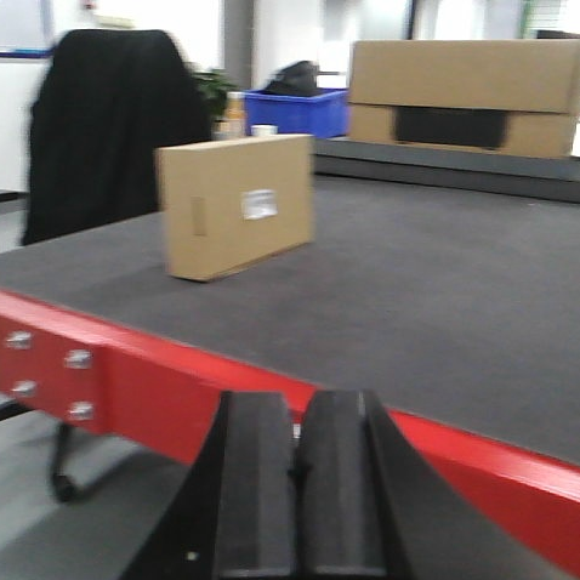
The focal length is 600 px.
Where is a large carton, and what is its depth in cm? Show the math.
Position in the image: (237, 197)
Opposite edges: (232, 139), (245, 266)
Span in the image = sqrt((245 - 232)**2 + (266 - 139)**2) = 128 px
True span ~ 15.5 cm
Depth = focal length * true span / span in the image = 600 * 15.5 / 128 = 72.7 cm
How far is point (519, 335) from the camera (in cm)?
58.4
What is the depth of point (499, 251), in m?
0.85
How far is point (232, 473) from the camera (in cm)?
9.3
